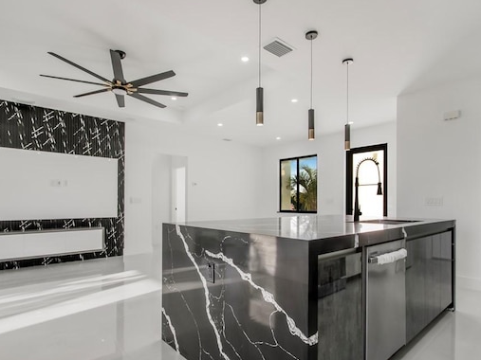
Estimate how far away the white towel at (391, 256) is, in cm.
181.5
